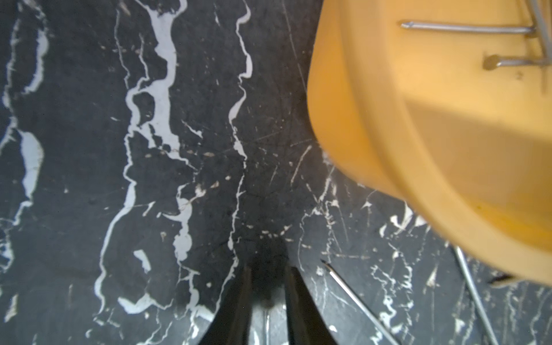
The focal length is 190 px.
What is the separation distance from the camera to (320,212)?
97mm

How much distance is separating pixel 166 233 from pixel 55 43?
0.09 metres

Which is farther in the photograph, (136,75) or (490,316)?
(490,316)

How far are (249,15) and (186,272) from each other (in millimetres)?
116

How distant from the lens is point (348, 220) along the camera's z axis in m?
0.10

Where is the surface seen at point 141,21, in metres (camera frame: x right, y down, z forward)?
(-0.056, -0.060, 0.084)

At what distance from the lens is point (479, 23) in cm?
9.4

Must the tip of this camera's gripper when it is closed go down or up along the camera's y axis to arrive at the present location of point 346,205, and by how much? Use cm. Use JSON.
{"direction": "up", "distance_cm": 3.3}

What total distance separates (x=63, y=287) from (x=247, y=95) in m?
0.12

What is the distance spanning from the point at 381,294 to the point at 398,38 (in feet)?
0.40

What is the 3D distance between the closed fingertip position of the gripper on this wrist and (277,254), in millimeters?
11

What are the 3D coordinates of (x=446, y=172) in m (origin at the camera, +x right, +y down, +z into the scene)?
(0.090, 0.002, 0.097)

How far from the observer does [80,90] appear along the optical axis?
83 millimetres

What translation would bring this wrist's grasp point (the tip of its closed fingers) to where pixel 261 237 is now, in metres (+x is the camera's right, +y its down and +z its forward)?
(-0.004, -0.019, 0.000)

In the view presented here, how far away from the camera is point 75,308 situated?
88 millimetres

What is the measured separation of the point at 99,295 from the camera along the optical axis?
0.291 feet

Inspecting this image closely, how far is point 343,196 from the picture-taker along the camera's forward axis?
0.320ft

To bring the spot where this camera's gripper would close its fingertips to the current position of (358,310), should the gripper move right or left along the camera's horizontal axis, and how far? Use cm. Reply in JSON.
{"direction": "right", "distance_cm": 4.7}

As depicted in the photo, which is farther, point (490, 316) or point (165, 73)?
point (490, 316)

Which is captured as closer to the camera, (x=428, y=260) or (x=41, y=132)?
(x=41, y=132)

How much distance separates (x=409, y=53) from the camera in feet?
0.30

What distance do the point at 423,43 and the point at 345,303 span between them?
0.13 metres

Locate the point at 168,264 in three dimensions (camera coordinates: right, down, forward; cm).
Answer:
(-4.8, 4.2, 9.1)

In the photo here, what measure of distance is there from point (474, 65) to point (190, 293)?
0.571 feet

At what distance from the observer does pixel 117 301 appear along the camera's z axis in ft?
0.29
